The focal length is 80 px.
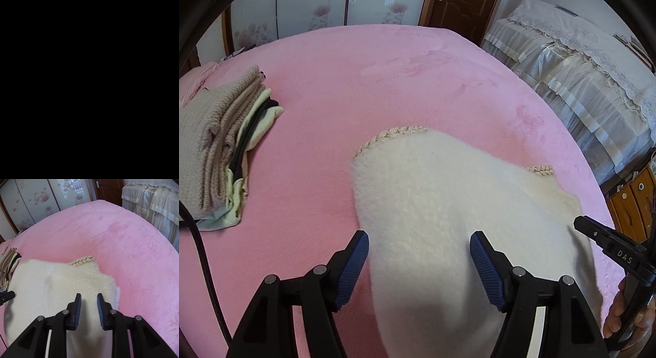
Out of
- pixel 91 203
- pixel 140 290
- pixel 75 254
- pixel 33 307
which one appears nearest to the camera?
pixel 33 307

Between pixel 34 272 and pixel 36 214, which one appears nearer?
pixel 34 272

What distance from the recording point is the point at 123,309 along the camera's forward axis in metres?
0.13

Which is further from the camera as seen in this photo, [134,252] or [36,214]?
[36,214]

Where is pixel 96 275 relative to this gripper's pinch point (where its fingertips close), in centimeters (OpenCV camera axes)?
(1.2, -3.3, 1.9)

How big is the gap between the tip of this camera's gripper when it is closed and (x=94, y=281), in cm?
2.8

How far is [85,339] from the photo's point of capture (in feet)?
0.29

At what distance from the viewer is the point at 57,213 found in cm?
87.7

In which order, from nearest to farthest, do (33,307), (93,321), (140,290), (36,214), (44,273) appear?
1. (93,321)
2. (33,307)
3. (140,290)
4. (44,273)
5. (36,214)

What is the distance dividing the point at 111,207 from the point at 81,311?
2.320 ft

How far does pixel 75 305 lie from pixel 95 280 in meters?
0.06

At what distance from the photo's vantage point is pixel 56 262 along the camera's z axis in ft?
0.85

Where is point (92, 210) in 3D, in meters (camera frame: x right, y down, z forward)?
(0.024, -0.461, 0.554)

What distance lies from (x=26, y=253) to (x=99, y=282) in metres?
0.50

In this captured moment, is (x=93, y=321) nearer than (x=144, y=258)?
Yes

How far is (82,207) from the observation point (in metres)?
0.74

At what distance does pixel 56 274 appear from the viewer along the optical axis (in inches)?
6.71

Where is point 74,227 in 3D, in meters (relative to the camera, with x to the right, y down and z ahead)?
(-0.079, -0.220, 0.402)

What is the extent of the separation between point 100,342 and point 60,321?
0.08 m

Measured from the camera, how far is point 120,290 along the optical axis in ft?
0.52

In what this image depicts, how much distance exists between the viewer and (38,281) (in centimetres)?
16.2

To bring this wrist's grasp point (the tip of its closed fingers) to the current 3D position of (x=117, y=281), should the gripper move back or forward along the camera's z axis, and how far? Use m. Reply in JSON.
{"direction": "forward", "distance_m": 0.045}

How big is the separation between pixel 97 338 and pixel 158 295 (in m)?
0.15

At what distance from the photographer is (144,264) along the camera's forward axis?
0.18m

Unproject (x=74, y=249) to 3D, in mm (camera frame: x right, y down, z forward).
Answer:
(-50, -67, 278)

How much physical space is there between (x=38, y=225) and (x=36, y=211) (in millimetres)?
1096

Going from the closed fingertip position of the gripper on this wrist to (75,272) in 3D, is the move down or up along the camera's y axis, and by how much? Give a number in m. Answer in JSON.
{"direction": "up", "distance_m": 0.037}
